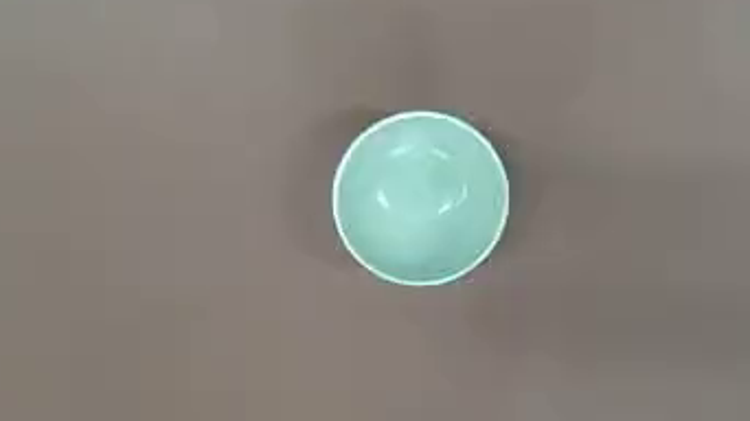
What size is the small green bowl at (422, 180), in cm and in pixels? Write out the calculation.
True size ≈ 12.3 cm
Edges: (332, 199), (507, 199)
Size in pixels = 507 − 332 = 175 px
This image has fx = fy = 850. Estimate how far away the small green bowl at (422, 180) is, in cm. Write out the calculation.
Depth = focal length × true size ÷ size in pixels = 850 × 12.3 ÷ 175 = 59.7 cm
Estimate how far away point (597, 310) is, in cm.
65.2
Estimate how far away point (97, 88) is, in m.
0.612
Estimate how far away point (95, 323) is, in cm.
64.7
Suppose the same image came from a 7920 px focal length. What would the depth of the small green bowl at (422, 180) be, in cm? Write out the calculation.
Depth = focal length × true size ÷ size in pixels = 7920 × 12.3 ÷ 175 = 556.7 cm
